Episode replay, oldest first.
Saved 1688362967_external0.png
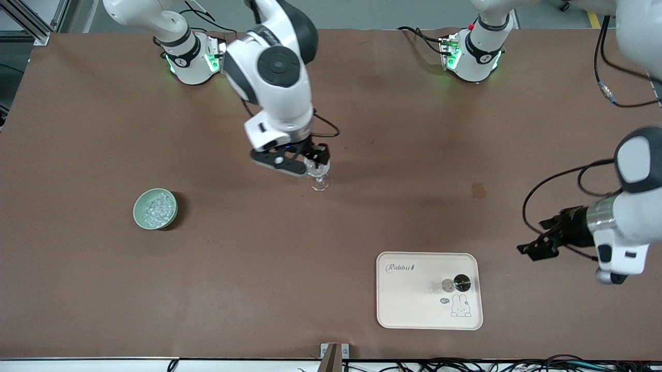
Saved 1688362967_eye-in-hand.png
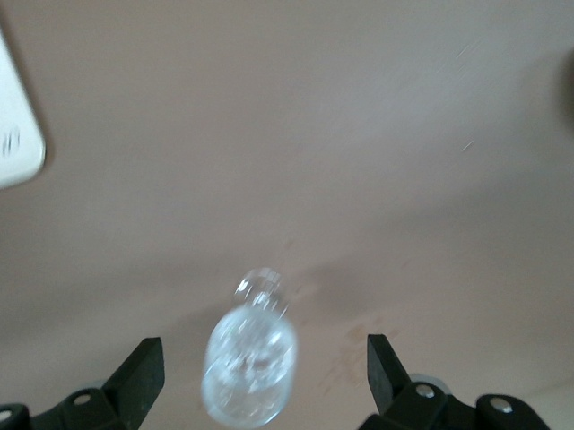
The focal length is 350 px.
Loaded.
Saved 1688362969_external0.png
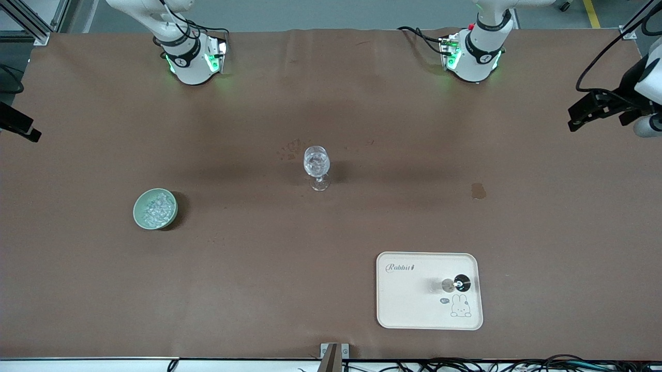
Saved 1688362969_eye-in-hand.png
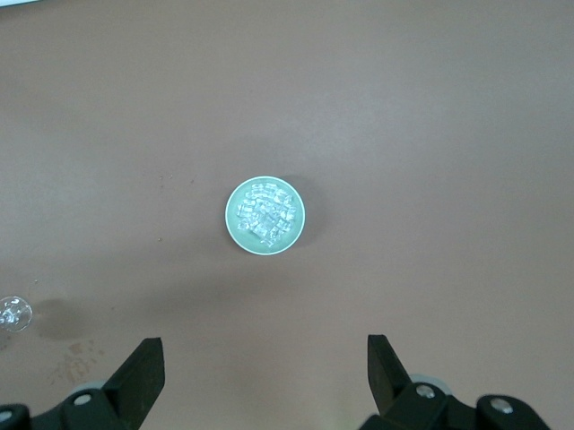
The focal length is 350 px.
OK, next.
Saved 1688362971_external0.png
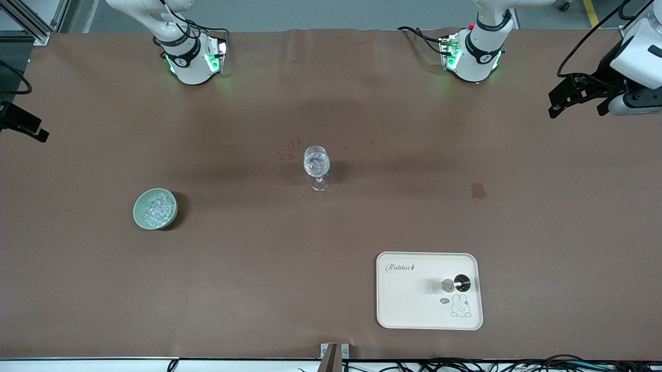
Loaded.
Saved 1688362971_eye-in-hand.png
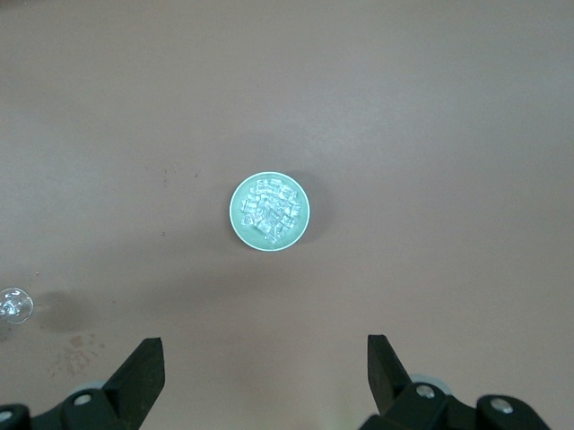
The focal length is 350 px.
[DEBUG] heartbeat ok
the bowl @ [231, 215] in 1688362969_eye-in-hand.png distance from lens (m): 0.608
